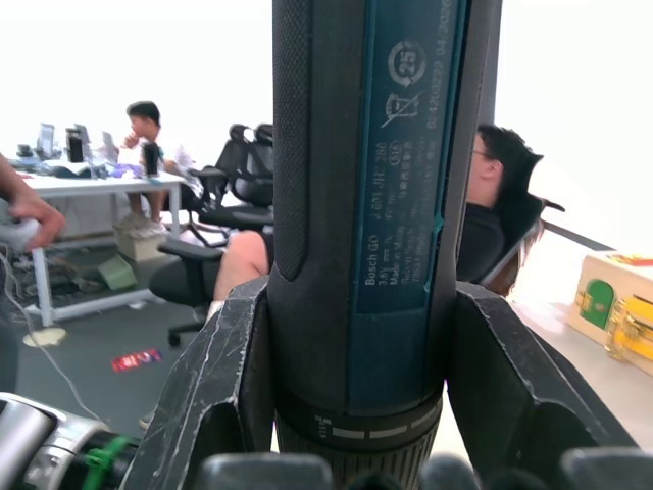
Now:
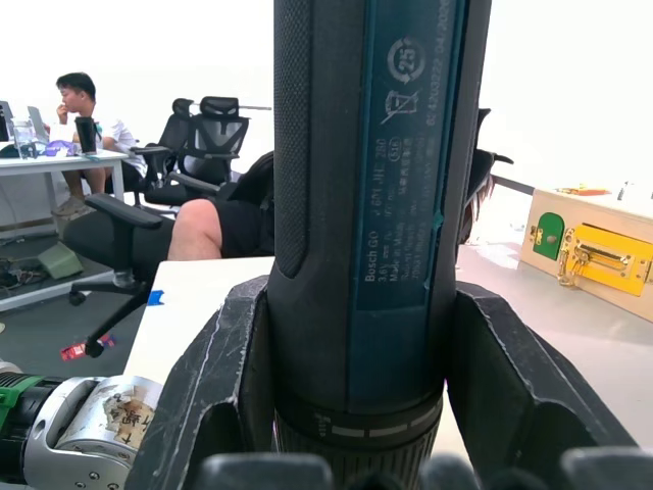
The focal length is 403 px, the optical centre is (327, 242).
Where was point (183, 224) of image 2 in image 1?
[232, 254]
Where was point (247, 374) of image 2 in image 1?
on the gripper
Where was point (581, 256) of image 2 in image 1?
[630, 330]
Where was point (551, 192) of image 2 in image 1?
[601, 259]
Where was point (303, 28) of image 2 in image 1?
on the gripper
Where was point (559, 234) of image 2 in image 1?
[608, 303]
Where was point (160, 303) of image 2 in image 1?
hidden
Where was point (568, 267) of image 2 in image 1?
[617, 339]
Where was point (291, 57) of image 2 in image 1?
on the gripper
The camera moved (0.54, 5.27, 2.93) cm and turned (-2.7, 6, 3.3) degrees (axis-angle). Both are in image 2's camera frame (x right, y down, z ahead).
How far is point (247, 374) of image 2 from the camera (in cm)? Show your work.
In image 1: it moves with the camera, so can't triangulate
Depth by eye ≈ 5.9 cm
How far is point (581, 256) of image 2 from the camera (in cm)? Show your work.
In image 1: (630, 330)
Lens distortion: small
Corrected for the turn = (630, 330) rotated by (2.7, -6, -3.3) degrees = (570, 290)
Disparity in y = 290 - 256 = 34 px
Pixels from centre = 290 - 242 = 48 px
Depth = (focal length · move down - pixels from centre · move ahead) / disparity = (403 · 5.27 - 48 · 2.93) / 34 = (2123.81 - 140.64) / 34 = 1983.17 / 34 = 58.3 cm
